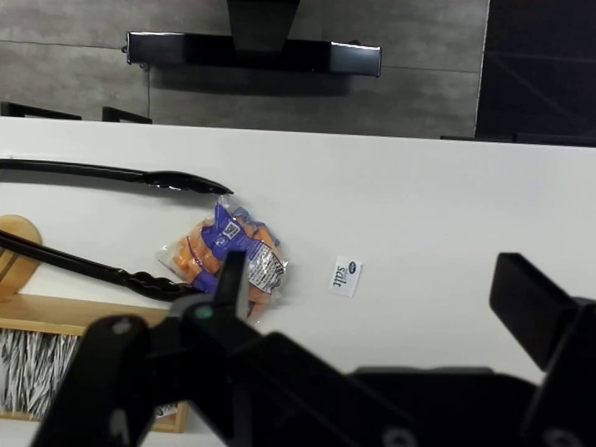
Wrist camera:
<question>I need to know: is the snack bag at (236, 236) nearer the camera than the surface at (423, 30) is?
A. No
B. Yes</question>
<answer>B</answer>
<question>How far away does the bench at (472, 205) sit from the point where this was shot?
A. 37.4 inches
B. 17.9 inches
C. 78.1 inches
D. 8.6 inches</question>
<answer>B</answer>
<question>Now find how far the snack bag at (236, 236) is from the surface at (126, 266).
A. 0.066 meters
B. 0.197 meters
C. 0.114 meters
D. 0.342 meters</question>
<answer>C</answer>
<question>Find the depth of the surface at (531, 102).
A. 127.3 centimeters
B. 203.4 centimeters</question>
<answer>A</answer>
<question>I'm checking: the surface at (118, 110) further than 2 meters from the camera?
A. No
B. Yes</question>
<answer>A</answer>
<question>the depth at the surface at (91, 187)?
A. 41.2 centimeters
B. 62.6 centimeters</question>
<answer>A</answer>
